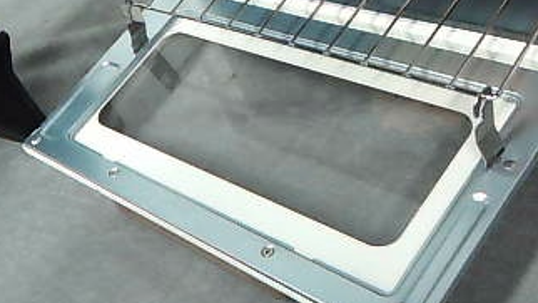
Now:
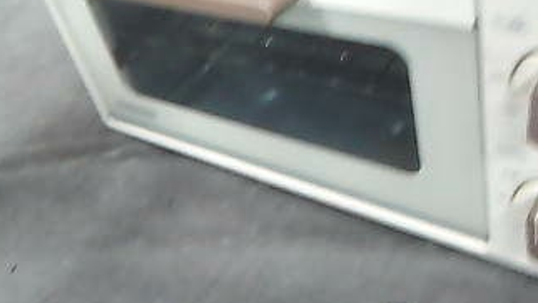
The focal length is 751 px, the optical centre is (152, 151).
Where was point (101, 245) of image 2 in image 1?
[165, 124]
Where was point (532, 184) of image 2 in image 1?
out of view
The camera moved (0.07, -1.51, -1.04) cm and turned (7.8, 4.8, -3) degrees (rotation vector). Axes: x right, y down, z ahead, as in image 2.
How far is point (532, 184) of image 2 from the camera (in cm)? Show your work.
Same point in image 1: out of view, so can't triangulate
Depth ≈ 34.6 cm
